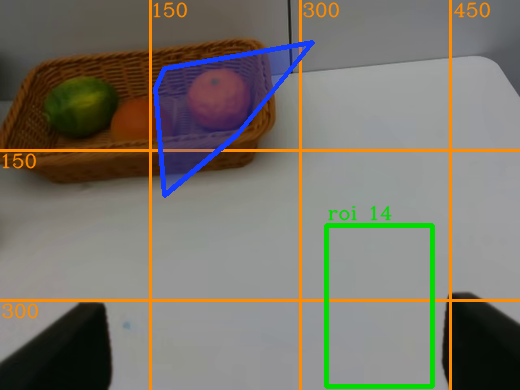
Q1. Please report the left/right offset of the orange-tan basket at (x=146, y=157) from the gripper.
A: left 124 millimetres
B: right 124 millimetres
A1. A

